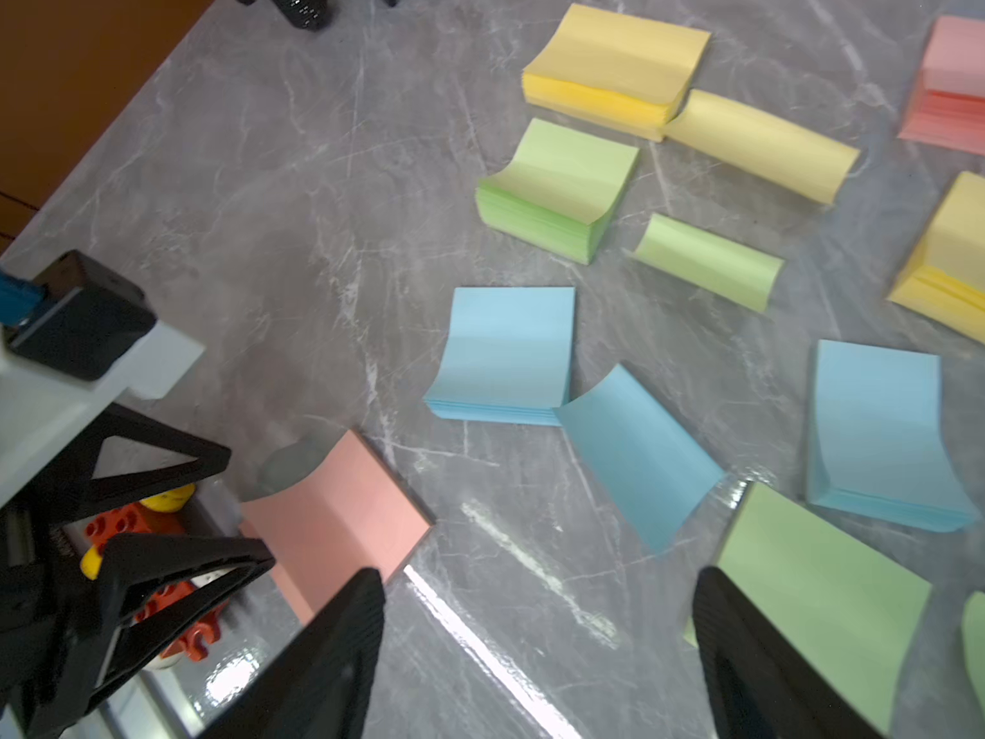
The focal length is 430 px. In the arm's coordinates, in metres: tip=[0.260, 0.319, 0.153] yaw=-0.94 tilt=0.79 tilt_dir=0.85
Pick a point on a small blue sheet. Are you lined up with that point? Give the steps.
Small blue sheet: at (880, 467)
Where the gripper would land if it went straight down: (599, 533)
Error right in the picture ≈ 0.126 m
Error up in the picture ≈ 0.030 m
Picture right, in the arm's axes = (cos(yaw), sin(yaw)) = (cos(-0.94), sin(-0.94)) = (0.590, -0.808)
Picture up, in the arm's axes = (-sin(yaw), cos(yaw)) = (0.808, 0.590)
Move = error right × picture right + error up × picture up = 0.126 × (0.590, -0.808) + 0.030 × (0.808, 0.590) = (0.099, -0.084) m
New position = tip + move = (0.260, 0.319) + (0.099, -0.084) = (0.359, 0.235) m
Distance to move = √(0.099² + (-0.084)²) = 0.130 m
Lined up (within 0.02 m)? 0.130 ≥ 0.02, so no
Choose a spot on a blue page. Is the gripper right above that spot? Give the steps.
Blue page: at (640, 453)
Where the gripper would land if it went straight down: (599, 533)
Error right in the picture ≈ 0.024 m
Error up in the picture ≈ 0.037 m
Picture right, in the arm's axes = (cos(yaw), sin(yaw)) = (cos(-0.94), sin(-0.94)) = (0.590, -0.808)
Picture up, in the arm's axes = (-sin(yaw), cos(yaw)) = (0.808, 0.590)
Move = error right × picture right + error up × picture up = 0.024 × (0.590, -0.808) + 0.037 × (0.808, 0.590) = (0.044, 0.002) m
New position = tip + move = (0.260, 0.319) + (0.044, 0.002) = (0.304, 0.321) m
Distance to move = √(0.044² + 0.002²) = 0.044 m
Lined up (within 0.02 m)? 0.044 ≥ 0.02, so no
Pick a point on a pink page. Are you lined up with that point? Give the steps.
Pink page: at (340, 523)
Where the gripper would land if it went straight down: (599, 533)
Error right in the picture ≈ -0.151 m
Error up in the picture ≈ 0.002 m
Picture right, in the arm's axes = (cos(yaw), sin(yaw)) = (cos(-0.94), sin(-0.94)) = (0.590, -0.808)
Picture up, in the arm's axes = (-sin(yaw), cos(yaw)) = (0.808, 0.590)
Move = error right × picture right + error up × picture up = -0.151 × (0.590, -0.808) + 0.002 × (0.808, 0.590) = (-0.087, 0.123) m
New position = tip + move = (0.260, 0.319) + (-0.087, 0.123) = (0.173, 0.442) m
Distance to move = √((-0.087)² + 0.123²) = 0.151 m
Lined up (within 0.02 m)? 0.151 ≥ 0.02, so no
